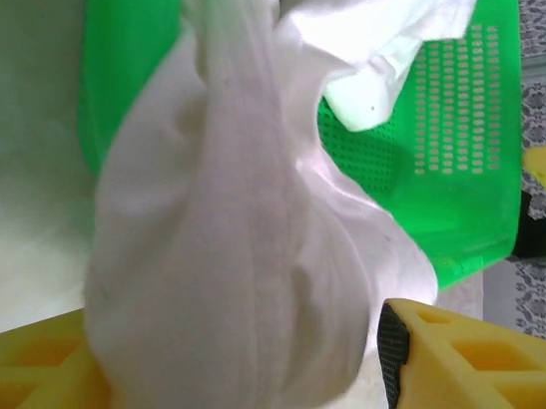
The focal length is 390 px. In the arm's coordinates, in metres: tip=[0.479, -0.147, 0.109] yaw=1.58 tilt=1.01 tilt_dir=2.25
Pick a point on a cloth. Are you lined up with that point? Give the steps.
Cloth: pixel (245, 269)
Where the gripper would land, going straight down: (267, 316)
Offset right in the image ≈ -0.024 m
Offset up in the image ≈ 0.014 m
Image right, in the arm's axes = (cos(yaw), sin(yaw)) = (cos(1.58), sin(1.58)) = (-0.009, 1.000)
Image up, in the arm's axes = (-sin(yaw), cos(yaw)) = (-1.000, -0.009)
Move = offset right × image right + offset up × image up = -0.024 × (-0.009, 1.000) + 0.014 × (-1.000, -0.009) = (-0.014, -0.024) m
Goal = tip + move = (0.479, -0.147) + (-0.014, -0.024) = (0.465, -0.171) m
Length of the move = √((-0.014)² + (-0.024)²) = 0.028 m
Lined up (within 0.02 m)? 0.028 ≥ 0.02, so no
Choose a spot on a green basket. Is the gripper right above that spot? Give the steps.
Green basket: pixel (442, 167)
Where the gripper would land, going straight down: (267, 316)
Offset right in the image ≈ 0.298 m
Offset up in the image ≈ 0.064 m
Image right, in the arm's axes = (cos(yaw), sin(yaw)) = (cos(1.58), sin(1.58)) = (-0.009, 1.000)
Image up, in the arm's axes = (-sin(yaw), cos(yaw)) = (-1.000, -0.009)
Move = offset right × image right + offset up × image up = 0.298 × (-0.009, 1.000) + 0.064 × (-1.000, -0.009) = (-0.067, 0.297) m
Goal = tip + move = (0.479, -0.147) + (-0.067, 0.297) = (0.412, 0.150) m
Length of the move = √((-0.067)² + 0.297²) = 0.304 m
Lined up (within 0.02 m)? 0.304 ≥ 0.02, so no
